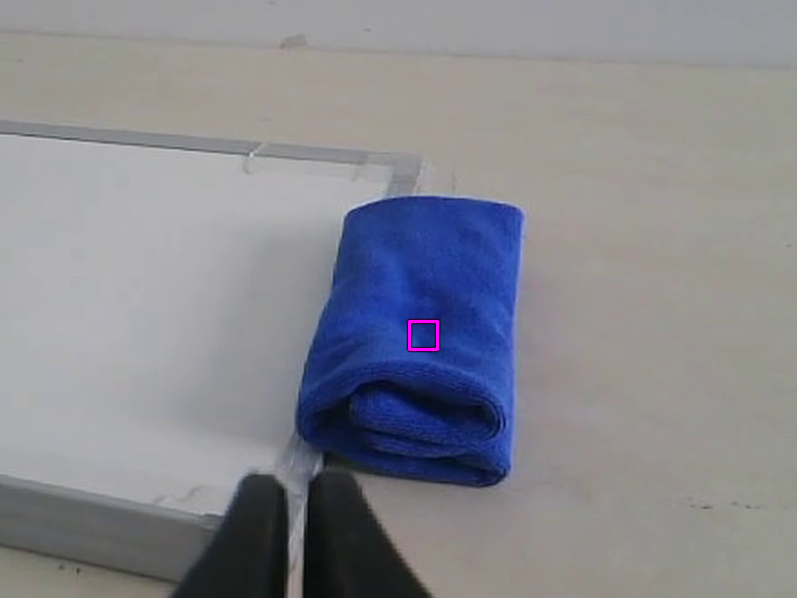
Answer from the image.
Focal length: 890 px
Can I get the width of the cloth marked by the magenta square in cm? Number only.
7.9

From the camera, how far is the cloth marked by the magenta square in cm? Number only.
36.4

